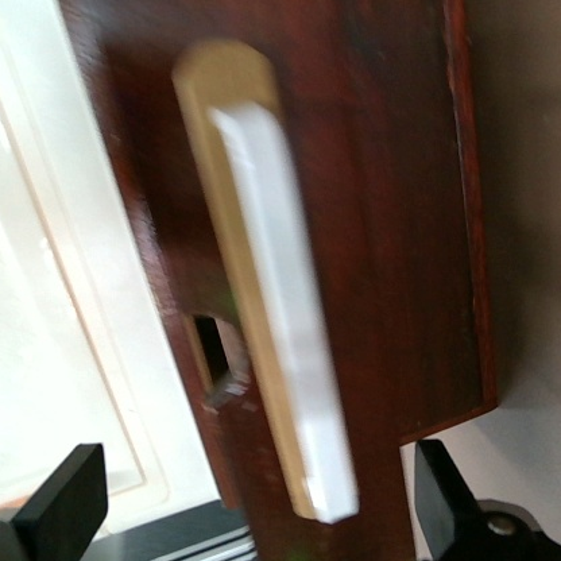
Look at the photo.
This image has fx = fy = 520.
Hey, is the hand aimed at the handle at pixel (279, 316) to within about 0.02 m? no
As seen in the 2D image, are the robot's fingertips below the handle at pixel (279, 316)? yes
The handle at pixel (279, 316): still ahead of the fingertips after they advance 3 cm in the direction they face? no
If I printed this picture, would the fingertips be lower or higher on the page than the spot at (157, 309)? lower
